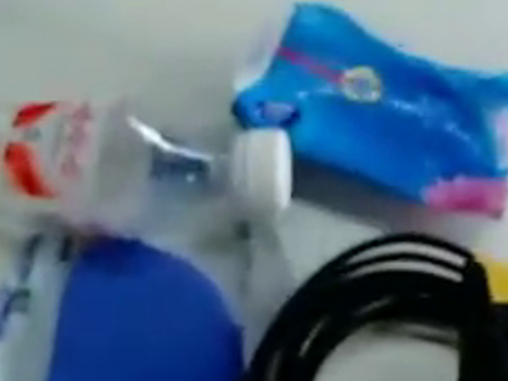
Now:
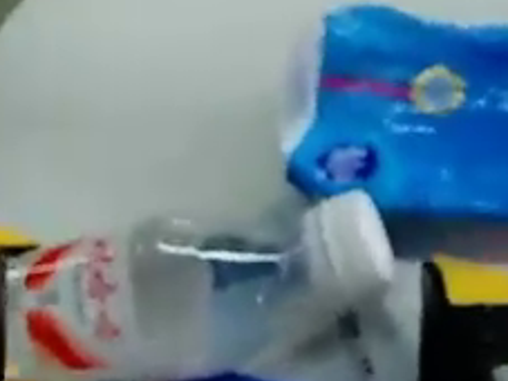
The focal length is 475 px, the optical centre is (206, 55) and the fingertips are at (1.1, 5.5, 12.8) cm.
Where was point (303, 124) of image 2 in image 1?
[255, 74]
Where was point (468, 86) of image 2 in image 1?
[385, 90]
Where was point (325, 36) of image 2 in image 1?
[291, 19]
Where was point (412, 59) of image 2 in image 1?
[350, 57]
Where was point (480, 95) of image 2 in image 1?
[392, 98]
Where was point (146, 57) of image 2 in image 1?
out of view
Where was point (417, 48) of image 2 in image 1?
[356, 50]
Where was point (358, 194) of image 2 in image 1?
[281, 136]
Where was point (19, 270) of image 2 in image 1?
[5, 112]
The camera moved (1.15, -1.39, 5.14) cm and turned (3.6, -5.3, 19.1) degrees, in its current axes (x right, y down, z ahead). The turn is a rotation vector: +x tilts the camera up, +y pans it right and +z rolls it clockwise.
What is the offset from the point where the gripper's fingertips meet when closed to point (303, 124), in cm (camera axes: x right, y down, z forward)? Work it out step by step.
Same point in image 1: (255, 74)
Lens distortion: small
With the camera's turn undone = (255, 74) rotated by (-3.6, 5.3, -19.1) degrees = (308, 79)
Disparity in y = 79 - 124 = -45 px
Pixels from centre = 79 - 55 = 24 px
Depth = (focal length * move down - pixels from centre * move ahead) / disparity = (475 * (-1.39) - 24 * 5.14) / (-45) = (-660.25 - 123.36) / (-45) = -783.61 / (-45) = 17.4 cm
Right of the camera = (x - centre x) * depth / focal length = (303 - 206) * 17.4 / 475 = 3.6 cm
Down from the camera = (y - centre y) * depth / focal length = (124 - 55) * 17.4 / 475 = 2.5 cm
Offset = (right, down, depth) - fingertips = (3.6, 2.5, 17.4) - (1.1, 5.5, 12.8) = (2.5, -3.0, 4.6) cm
Would closing now pinch that exact spot? no
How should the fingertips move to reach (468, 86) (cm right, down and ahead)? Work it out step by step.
Same point in image 1: (385, 90)
Lens distortion: too large to triangulate
Depth by eye ~ 15.1 cm
Right of the camera ~ 9.4 cm
Down from the camera ~ 1.1 cm
Offset = (right, down, depth) - fingertips = (9.4, 1.1, 15.1) - (1.1, 5.5, 12.8) = (8.3, -4.4, 2.3) cm
Would closing now pinch that exact spot? no
